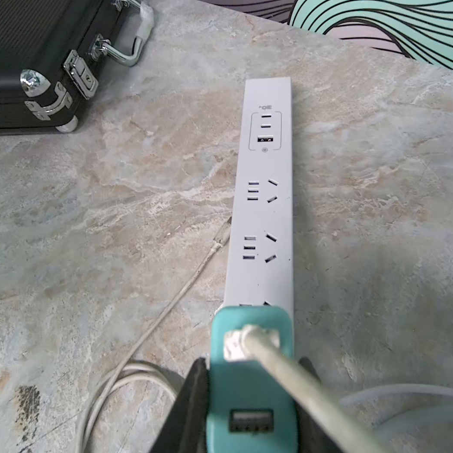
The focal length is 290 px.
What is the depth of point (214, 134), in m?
0.294
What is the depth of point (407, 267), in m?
0.214
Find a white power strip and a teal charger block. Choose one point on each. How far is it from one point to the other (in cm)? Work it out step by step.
White power strip: pixel (258, 274), depth ~ 19.2 cm
Teal charger block: pixel (250, 442), depth ~ 6.4 cm
Gap across the image ~ 1.0 cm
Depth gap = 19.2 - 6.4 = 12.8 cm
Distance = sqrt(gap across the image**2 + depth gap**2) = sqrt(1.0**2 + 12.8**2) = 12.8 cm
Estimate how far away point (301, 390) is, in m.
0.061
